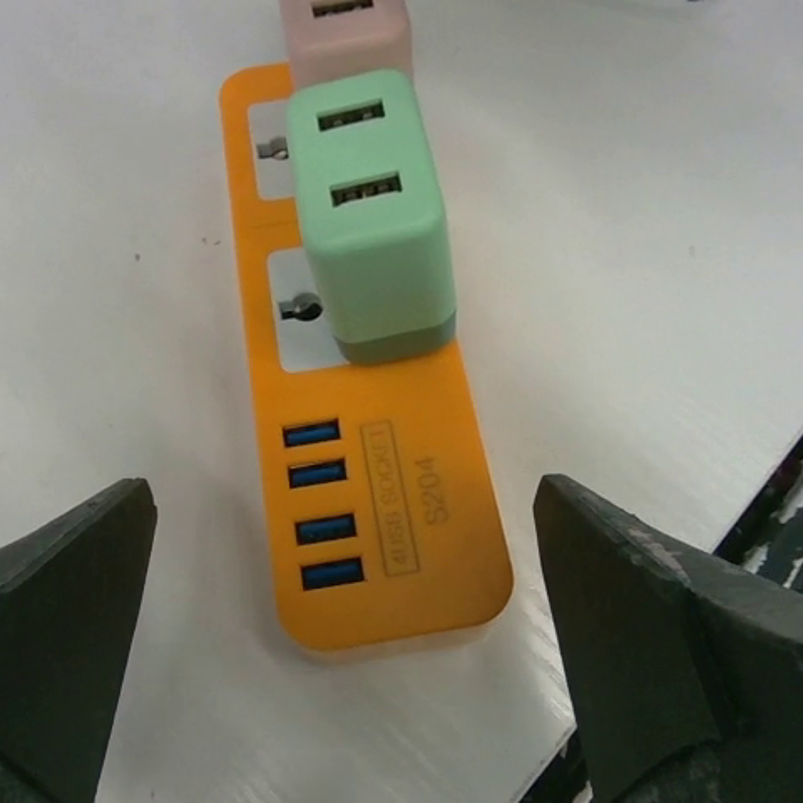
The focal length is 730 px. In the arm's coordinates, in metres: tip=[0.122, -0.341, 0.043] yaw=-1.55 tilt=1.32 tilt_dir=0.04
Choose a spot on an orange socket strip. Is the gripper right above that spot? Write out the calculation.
Orange socket strip: at (388, 556)
Where the gripper would land: (346, 499)
Offset right in the picture ~ 0.009 m
Offset up in the picture ~ -0.012 m
Picture right, in the arm's axes = (cos(yaw), sin(yaw)) = (cos(-1.55), sin(-1.55)) = (0.021, -1.000)
Picture up, in the arm's axes = (-sin(yaw), cos(yaw)) = (1.000, 0.021)
Move = offset right * picture right + offset up * picture up = 0.009 * (0.021, -1.000) + (-0.012) * (1.000, 0.021) = (-0.012, -0.009) m
New position = tip + move = (0.122, -0.341) + (-0.012, -0.009) = (0.110, -0.350) m
Distance to move = sqrt((-0.012)**2 + (-0.009)**2) = 0.015 m
Lined up (within 0.02 m)? 0.015 < 0.02, so yes
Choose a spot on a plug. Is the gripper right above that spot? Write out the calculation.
Plug: at (360, 151)
Where the gripper would land: (346, 499)
Offset right in the picture ~ 0.005 m
Offset up in the picture ~ 0.049 m
Picture right, in the arm's axes = (cos(yaw), sin(yaw)) = (cos(-1.55), sin(-1.55)) = (0.021, -1.000)
Picture up, in the arm's axes = (-sin(yaw), cos(yaw)) = (1.000, 0.021)
Move = offset right * picture right + offset up * picture up = 0.005 * (0.021, -1.000) + 0.049 * (1.000, 0.021) = (0.049, -0.004) m
New position = tip + move = (0.122, -0.341) + (0.049, -0.004) = (0.171, -0.345) m
Distance to move = sqrt(0.049**2 + (-0.004)**2) = 0.049 m
Lined up (within 0.02 m)? 0.049 >= 0.02, so no
